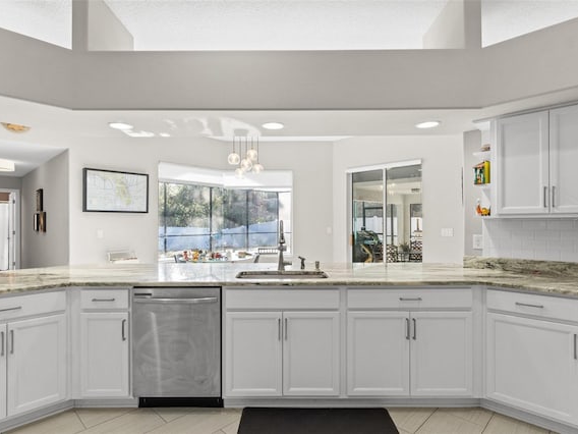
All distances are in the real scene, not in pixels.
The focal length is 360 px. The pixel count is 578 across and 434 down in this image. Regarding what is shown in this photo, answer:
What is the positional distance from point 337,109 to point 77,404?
109 inches

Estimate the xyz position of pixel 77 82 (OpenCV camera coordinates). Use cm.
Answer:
(-150, -96, 255)

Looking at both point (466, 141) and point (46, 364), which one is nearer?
point (46, 364)

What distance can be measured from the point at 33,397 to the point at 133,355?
0.63 metres

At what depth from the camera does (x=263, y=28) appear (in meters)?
2.92

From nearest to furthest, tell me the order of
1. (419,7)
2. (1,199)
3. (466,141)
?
(419,7), (466,141), (1,199)

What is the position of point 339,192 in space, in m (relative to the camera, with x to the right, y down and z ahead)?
(0.97, -0.48, 6.99)

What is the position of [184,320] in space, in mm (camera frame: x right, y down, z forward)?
(-722, 714, 2490)

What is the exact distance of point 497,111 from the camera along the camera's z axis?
2710mm

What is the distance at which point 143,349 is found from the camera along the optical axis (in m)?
2.48

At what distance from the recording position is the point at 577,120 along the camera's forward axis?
2501mm

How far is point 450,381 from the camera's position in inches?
97.9

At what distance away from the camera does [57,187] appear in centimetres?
569

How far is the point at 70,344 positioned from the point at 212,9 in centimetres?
259

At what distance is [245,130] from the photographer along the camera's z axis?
126 inches

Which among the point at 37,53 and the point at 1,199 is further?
the point at 1,199

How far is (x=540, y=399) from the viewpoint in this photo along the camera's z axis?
2.26 metres

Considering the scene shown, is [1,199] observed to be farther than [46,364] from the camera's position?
Yes

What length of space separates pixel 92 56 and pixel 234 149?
4651 millimetres

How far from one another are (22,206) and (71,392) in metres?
7.46

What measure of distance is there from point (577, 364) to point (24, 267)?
9043mm

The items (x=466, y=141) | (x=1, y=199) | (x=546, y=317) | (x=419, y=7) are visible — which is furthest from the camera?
(x=1, y=199)

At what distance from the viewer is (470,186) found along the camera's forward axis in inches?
133
